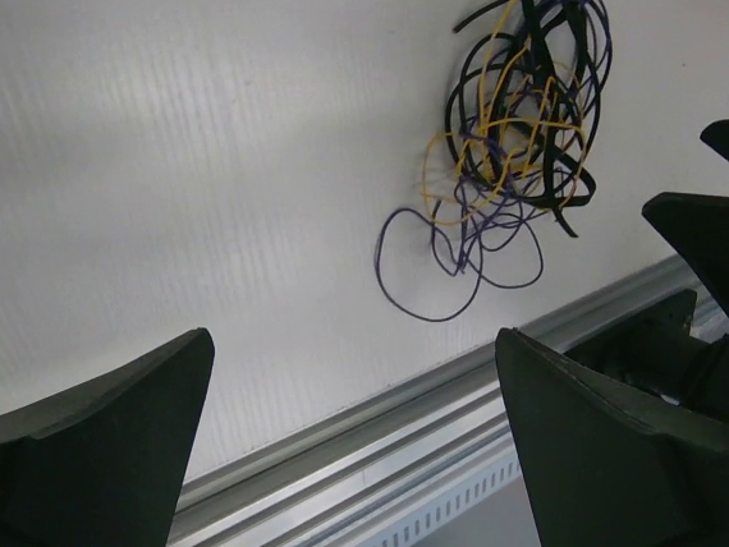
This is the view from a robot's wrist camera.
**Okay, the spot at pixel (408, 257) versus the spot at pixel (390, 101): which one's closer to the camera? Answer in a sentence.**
That's the spot at pixel (390, 101).

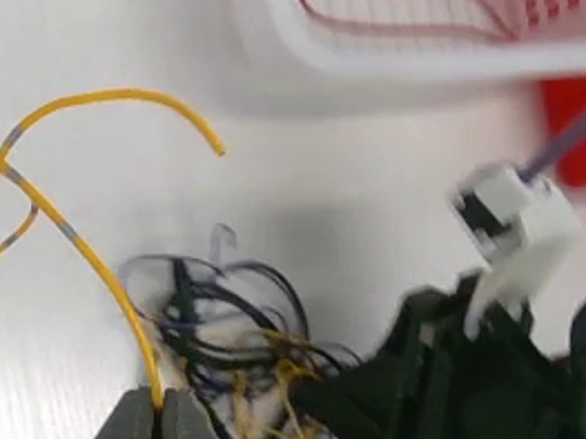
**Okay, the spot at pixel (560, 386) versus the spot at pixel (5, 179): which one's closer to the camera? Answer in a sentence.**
That's the spot at pixel (560, 386).

